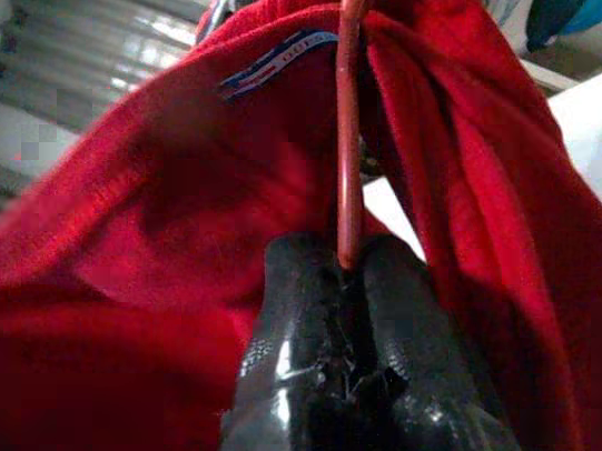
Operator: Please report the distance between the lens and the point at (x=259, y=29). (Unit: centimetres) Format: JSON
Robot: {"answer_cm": 9.3}
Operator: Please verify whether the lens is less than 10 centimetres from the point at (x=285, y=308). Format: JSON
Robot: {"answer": true}
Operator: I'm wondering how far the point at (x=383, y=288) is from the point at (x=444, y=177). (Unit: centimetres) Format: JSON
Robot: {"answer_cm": 3.4}
